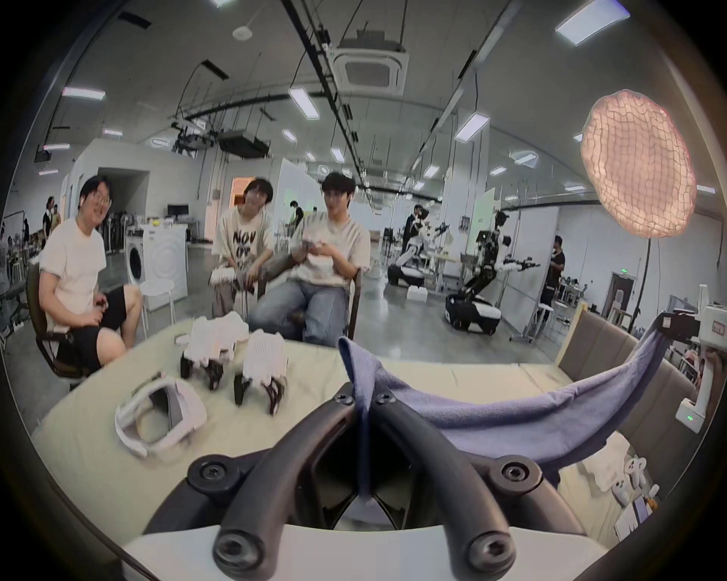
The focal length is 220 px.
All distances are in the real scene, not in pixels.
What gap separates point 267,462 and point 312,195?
7.69 metres

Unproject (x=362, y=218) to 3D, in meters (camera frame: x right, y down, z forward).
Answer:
(-0.051, -2.391, 6.765)

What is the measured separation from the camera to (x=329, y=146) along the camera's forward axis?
6.09 m

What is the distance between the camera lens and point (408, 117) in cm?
488.8

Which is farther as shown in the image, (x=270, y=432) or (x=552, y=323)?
(x=552, y=323)

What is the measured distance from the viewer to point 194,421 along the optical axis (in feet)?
1.08

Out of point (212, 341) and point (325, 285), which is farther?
point (325, 285)

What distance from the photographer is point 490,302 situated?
3369 mm

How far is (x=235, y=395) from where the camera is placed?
0.48 metres

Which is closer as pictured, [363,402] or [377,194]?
[363,402]

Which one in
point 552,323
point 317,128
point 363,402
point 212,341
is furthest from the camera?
point 317,128

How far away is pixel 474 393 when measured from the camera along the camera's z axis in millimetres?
659

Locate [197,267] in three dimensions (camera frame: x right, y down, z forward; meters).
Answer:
(-3.293, -0.465, 3.417)

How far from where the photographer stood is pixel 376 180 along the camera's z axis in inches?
275.58

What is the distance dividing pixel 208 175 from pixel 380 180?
19.452 ft

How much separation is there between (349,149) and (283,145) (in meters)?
2.22

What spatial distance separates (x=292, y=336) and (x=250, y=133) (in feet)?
21.29

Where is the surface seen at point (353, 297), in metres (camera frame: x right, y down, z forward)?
(-0.064, 0.035, 1.238)

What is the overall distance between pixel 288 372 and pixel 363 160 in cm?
807.2

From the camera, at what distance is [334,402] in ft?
0.28

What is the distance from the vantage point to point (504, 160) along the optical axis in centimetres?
506.5

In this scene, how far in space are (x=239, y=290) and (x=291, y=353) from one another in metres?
0.77

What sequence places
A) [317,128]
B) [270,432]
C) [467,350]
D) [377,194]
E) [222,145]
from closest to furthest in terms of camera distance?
[270,432], [467,350], [222,145], [317,128], [377,194]
